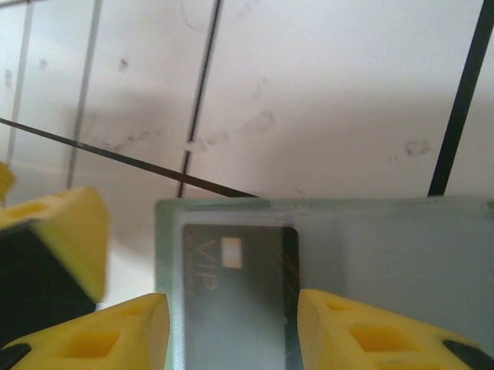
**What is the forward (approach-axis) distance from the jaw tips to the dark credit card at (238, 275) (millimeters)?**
29mm.

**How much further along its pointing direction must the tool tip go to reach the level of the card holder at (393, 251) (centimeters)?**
1.5cm.

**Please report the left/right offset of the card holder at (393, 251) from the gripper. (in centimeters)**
Right 5.0cm.

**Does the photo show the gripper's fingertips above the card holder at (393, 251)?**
No.

